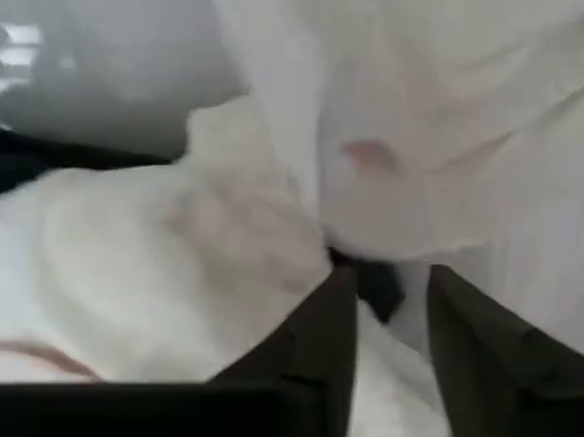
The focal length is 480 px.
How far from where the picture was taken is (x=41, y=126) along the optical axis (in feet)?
0.97

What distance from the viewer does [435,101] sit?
0.19 metres

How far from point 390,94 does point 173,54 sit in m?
0.11

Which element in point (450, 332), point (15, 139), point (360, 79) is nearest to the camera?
point (450, 332)

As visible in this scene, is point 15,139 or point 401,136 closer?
point 401,136

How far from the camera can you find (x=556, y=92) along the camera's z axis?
0.17m

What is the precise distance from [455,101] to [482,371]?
5.69 inches

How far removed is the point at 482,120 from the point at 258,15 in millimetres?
105

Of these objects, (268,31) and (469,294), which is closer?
(469,294)

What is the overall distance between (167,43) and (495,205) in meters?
0.17

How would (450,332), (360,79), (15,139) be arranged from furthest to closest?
1. (15,139)
2. (360,79)
3. (450,332)

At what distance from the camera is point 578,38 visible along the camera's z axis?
164mm

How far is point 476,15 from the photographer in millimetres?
174

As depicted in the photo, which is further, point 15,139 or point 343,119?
point 15,139

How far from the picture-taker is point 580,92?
174 millimetres

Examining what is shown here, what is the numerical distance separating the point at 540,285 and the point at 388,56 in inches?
5.63

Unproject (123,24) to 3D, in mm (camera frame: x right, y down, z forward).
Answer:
(-81, -94, 236)

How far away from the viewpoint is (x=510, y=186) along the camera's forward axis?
20.0cm

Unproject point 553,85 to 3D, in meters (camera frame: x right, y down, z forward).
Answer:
(0.101, -0.052, 0.172)

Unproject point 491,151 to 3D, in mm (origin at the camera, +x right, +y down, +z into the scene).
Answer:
(85, -29, 193)

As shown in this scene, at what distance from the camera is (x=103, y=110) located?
27.1cm

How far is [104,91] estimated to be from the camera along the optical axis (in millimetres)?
263

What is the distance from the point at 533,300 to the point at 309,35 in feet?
0.58
